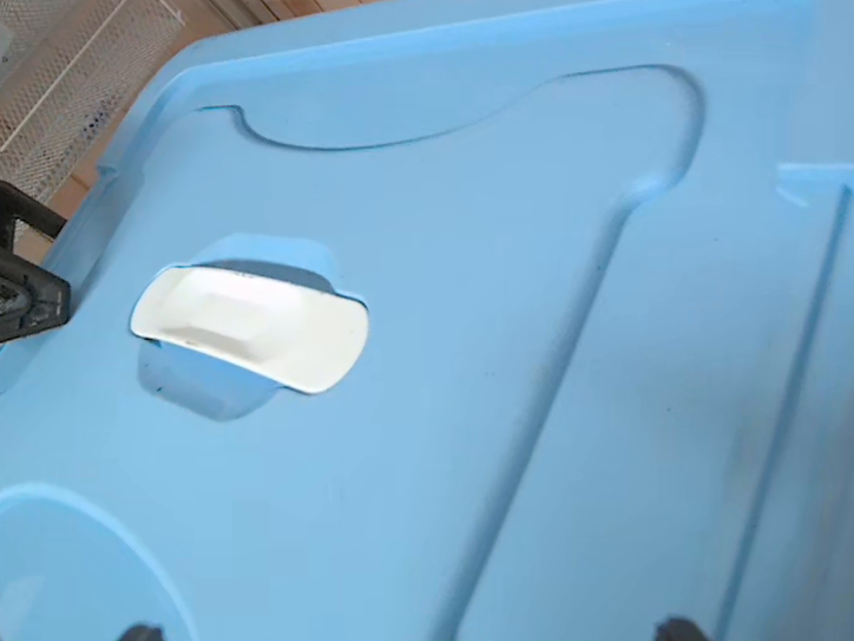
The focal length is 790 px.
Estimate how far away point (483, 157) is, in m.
0.203
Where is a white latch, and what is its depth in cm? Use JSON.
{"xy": [282, 328], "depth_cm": 20.9}
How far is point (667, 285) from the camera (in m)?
0.149
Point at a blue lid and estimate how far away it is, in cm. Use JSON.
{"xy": [628, 176], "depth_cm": 16.9}
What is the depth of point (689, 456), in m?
0.128
